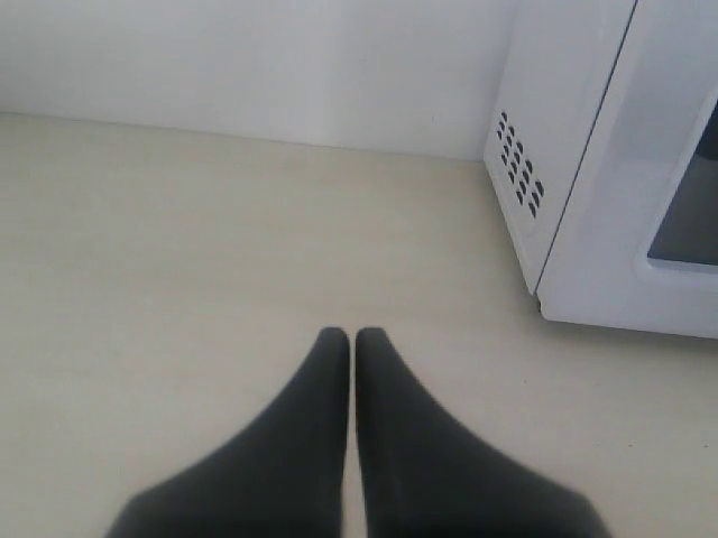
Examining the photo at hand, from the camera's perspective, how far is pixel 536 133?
470 millimetres

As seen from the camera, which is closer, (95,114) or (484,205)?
(484,205)

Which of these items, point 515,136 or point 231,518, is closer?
point 231,518

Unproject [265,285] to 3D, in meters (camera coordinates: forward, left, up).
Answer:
(0.448, 0.074, -0.033)

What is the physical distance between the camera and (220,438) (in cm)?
32.4

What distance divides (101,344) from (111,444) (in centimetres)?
8.5

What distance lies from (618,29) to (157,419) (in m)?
0.361

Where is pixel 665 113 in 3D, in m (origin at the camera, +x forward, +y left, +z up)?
(0.320, -0.177, 0.075)

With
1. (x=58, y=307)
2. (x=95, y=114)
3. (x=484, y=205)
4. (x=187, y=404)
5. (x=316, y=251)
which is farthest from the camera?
(x=95, y=114)

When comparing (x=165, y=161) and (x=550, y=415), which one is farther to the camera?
(x=165, y=161)

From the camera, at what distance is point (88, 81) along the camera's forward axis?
0.645 meters

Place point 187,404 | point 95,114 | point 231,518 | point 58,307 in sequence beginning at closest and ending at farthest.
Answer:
point 231,518 < point 187,404 < point 58,307 < point 95,114

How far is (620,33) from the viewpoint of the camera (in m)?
0.330

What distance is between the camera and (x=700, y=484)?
32.4 cm

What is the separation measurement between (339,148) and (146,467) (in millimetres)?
465

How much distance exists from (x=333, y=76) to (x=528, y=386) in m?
0.410

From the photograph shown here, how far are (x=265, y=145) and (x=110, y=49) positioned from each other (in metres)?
0.197

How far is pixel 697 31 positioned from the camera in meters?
0.295

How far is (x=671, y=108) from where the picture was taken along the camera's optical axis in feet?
1.044

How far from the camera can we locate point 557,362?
0.401 m

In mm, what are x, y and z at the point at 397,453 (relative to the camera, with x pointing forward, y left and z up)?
(66, -5, -25)

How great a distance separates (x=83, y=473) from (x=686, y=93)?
1.281 ft

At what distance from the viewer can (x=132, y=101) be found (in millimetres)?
657
